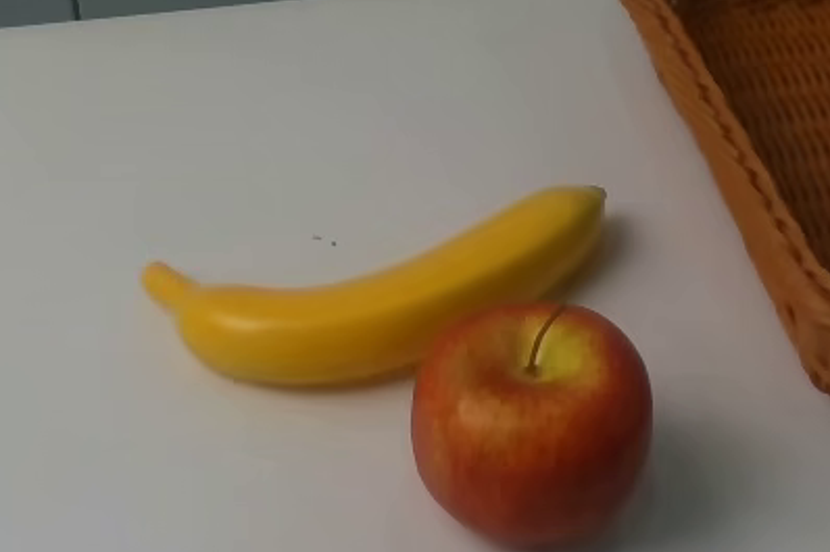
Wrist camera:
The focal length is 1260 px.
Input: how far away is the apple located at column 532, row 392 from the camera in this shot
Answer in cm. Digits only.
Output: 40.2
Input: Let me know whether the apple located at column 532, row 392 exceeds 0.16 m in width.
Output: Nope
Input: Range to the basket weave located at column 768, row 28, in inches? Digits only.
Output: 23.4
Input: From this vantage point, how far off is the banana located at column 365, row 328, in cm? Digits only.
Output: 47.8
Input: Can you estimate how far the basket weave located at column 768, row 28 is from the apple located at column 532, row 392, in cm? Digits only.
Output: 30.2
